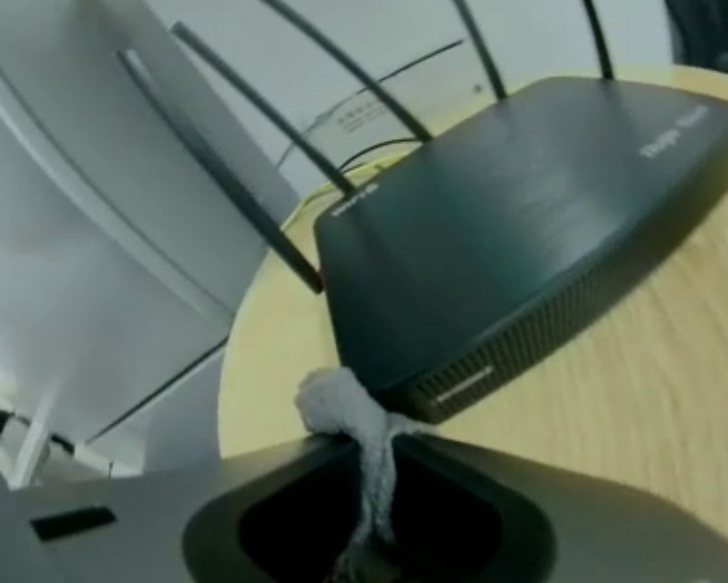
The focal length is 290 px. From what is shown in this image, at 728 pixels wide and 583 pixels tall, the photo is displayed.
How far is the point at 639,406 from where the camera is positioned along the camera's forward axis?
0.079m

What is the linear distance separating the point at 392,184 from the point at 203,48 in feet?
0.557

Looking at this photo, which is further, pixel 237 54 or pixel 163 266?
pixel 237 54

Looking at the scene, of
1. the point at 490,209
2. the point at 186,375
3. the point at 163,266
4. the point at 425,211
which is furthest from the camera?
the point at 186,375

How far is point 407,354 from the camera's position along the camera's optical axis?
9.7cm

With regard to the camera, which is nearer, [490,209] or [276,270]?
[490,209]

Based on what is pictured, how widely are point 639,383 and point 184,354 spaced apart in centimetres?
42.3

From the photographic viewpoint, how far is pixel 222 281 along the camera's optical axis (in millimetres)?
377

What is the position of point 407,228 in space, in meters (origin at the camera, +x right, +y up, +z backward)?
(0.023, 0.033, -0.146)

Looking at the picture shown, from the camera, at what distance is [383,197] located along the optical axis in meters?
0.186

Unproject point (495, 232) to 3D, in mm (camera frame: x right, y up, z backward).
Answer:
(54, 24, -110)

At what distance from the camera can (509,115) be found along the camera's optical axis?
6.89 inches

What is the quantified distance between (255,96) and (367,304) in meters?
0.179

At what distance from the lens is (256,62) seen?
1.271 feet

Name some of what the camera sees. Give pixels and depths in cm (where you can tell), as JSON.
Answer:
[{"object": "router", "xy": [537, 228], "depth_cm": 9.9}, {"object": "cloth", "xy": [342, 400]}]

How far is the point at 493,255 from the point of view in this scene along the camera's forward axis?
103 millimetres

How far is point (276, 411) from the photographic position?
18.3cm

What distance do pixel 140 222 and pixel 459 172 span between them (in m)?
0.344
